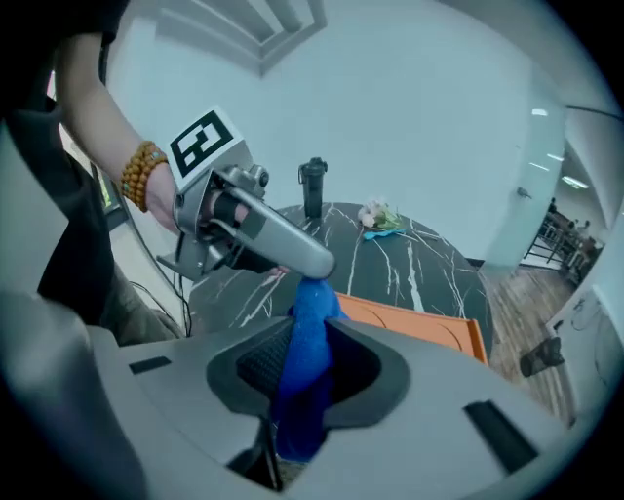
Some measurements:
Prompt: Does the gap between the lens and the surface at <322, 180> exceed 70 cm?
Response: Nope

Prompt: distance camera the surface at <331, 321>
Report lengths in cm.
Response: About 10.0 cm

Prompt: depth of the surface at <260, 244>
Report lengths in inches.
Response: About 4.3 in

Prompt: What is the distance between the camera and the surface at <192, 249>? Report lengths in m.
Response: About 0.116 m

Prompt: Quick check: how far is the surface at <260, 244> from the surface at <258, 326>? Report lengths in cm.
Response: About 5.9 cm

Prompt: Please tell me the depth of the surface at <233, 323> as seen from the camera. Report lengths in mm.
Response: About 229 mm

